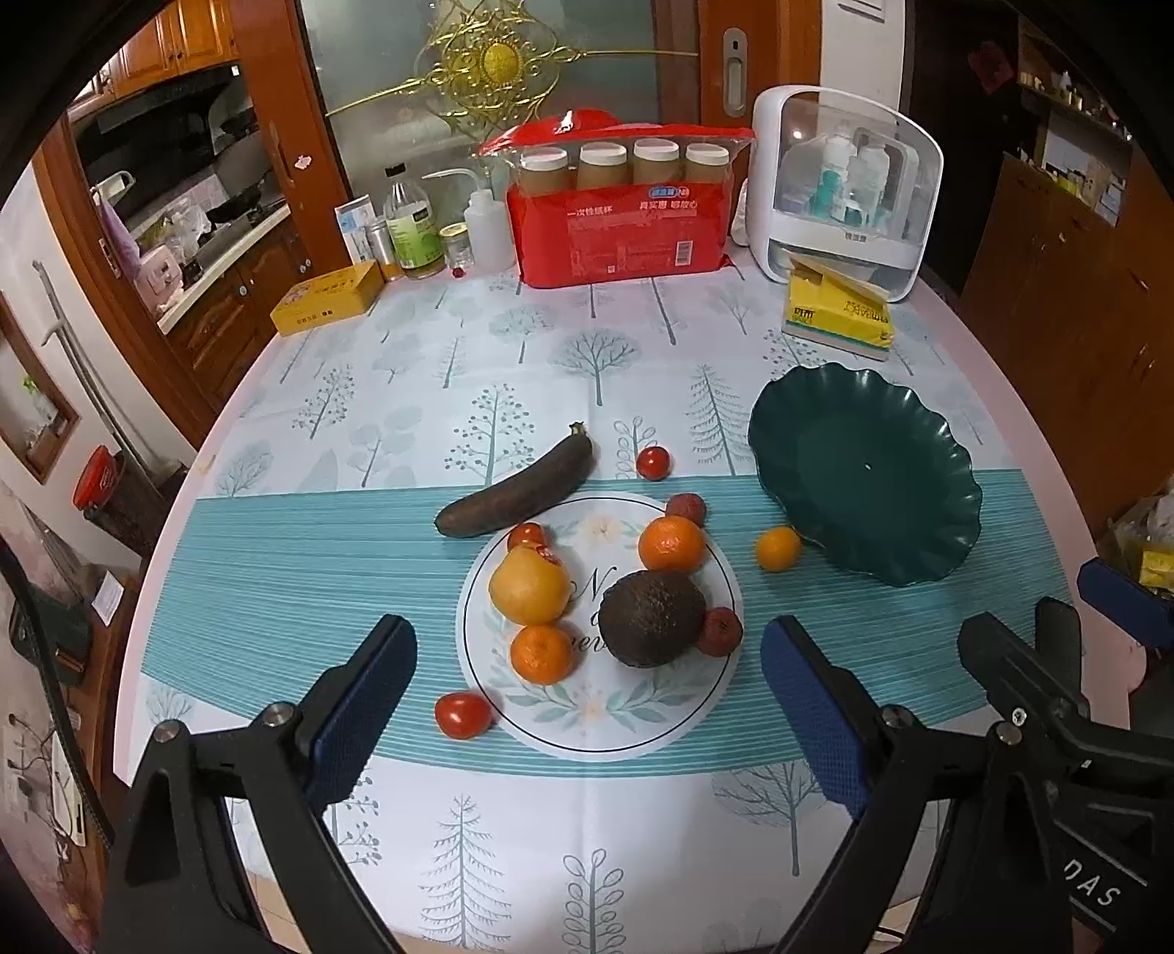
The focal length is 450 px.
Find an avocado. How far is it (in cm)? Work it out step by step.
Location: (654, 610)
Opposite edges: (598, 618), (704, 618)
Span in pixels = 704 - 598 = 106 px
Physical span: about 6.3 cm
Distance from the camera = focal length * physical span / span in pixels = 450 * 6.3 / 106 = 26.7 cm
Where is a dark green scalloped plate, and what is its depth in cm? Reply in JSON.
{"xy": [870, 475], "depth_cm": 34.2}
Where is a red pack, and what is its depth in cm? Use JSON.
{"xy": [572, 236], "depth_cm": 48.1}
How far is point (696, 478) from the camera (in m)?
0.363
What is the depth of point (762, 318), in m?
0.487
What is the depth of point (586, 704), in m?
0.269
